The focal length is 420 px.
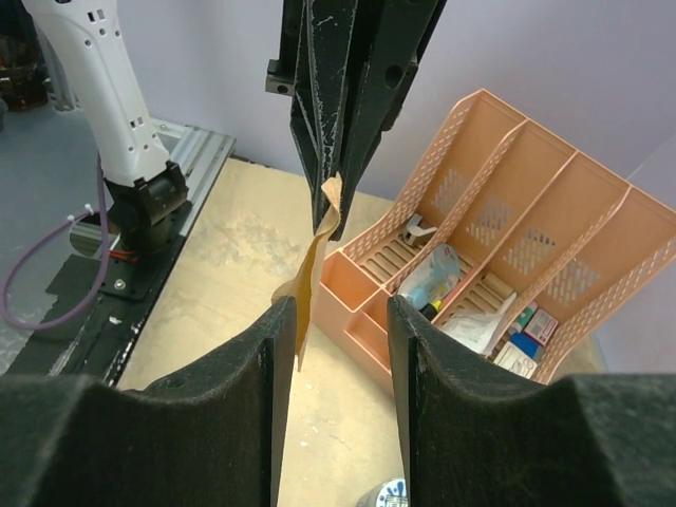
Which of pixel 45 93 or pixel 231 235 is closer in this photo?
pixel 231 235

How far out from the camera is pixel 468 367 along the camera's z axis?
0.08m

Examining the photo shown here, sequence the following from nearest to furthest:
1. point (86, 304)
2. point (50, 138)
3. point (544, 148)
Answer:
1. point (86, 304)
2. point (544, 148)
3. point (50, 138)

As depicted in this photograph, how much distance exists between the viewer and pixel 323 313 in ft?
1.89

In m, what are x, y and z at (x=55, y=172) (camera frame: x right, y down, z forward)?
(-0.460, -0.137, 0.650)

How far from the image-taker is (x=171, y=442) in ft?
0.16

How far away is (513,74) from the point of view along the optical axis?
0.66 meters

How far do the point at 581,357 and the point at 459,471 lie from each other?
75.6 centimetres

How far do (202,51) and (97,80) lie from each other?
1.097 feet

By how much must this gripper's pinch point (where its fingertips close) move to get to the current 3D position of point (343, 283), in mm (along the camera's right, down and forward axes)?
(-1, 20, 461)

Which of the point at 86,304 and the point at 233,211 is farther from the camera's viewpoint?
the point at 233,211

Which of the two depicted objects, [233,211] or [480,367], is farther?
[233,211]

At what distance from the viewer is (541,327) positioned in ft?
2.25

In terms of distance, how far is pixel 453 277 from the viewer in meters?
0.70

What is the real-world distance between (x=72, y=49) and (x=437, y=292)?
0.55 meters

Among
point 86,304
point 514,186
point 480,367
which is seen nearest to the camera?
point 480,367

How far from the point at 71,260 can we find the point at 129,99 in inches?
10.08

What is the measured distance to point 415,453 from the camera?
0.09m

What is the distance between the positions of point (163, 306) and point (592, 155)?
77.1cm

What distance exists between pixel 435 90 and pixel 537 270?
347mm

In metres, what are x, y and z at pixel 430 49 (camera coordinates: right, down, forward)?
(0.134, -0.330, 0.648)

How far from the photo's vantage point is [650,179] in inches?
28.79

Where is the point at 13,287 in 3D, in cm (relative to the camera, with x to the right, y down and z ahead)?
(-42.2, 3.7, 52.0)

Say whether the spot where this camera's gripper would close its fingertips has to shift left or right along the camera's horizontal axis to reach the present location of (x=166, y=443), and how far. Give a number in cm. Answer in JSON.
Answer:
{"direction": "left", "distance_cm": 2.0}

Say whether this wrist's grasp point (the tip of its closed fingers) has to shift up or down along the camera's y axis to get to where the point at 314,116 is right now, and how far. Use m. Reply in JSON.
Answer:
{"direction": "up", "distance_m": 0.087}

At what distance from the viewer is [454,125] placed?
615 millimetres

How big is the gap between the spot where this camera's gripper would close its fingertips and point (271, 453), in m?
0.06
